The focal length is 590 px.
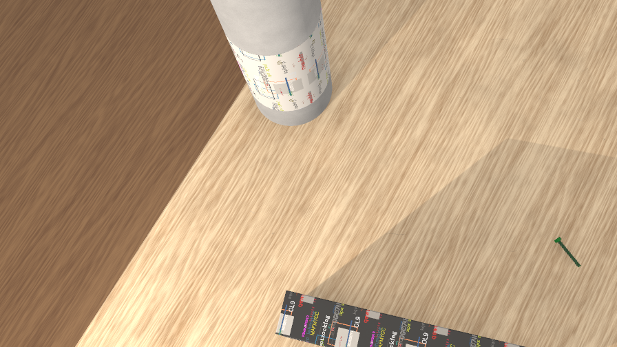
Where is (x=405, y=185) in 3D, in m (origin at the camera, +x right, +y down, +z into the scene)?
(0.100, 0.012, 0.608)

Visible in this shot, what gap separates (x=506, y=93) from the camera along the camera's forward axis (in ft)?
2.058

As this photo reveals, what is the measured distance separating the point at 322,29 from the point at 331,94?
0.131m

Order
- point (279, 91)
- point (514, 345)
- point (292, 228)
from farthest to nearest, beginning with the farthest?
point (292, 228)
point (279, 91)
point (514, 345)

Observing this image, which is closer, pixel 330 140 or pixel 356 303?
pixel 356 303

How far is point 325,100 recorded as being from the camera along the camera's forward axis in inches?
24.73

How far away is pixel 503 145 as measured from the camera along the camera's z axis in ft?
2.001

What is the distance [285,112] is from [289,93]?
45 mm

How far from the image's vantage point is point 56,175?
4.720 feet

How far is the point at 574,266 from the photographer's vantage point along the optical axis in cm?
56.6

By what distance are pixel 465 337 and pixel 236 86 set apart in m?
1.096

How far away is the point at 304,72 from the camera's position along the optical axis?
538 mm

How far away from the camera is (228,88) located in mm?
1464

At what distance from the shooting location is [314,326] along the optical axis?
48.3 cm

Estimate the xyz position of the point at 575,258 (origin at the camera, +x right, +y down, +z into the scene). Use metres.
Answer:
(0.257, 0.082, 0.565)

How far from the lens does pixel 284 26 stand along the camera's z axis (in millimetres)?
458

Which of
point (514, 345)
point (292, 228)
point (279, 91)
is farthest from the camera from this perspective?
point (292, 228)

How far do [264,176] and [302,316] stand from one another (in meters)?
0.186

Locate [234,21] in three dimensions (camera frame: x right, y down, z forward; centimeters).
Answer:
(-5.7, -11.7, 45.3)

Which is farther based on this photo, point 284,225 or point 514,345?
point 284,225

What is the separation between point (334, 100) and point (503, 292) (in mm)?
264

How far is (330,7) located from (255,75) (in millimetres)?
191

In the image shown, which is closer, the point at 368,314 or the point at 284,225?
the point at 368,314
